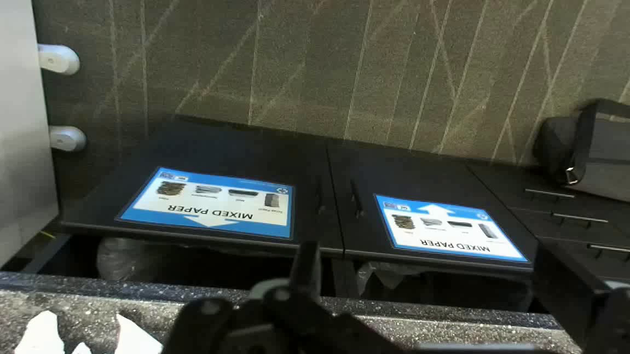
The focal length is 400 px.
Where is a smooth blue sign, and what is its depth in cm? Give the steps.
Pixel: (183, 208)
Endpoints: (139, 193), (292, 212)
Span in pixels = √((292 − 139)² + (212 − 193)²) = 154 px
True span ≈ 28.6 cm
Distance from the camera = focal length × true span ÷ span in pixels = 400 × 28.6 ÷ 154 = 74.3 cm
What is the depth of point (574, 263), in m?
0.14
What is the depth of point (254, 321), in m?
0.11
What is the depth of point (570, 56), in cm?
130.5
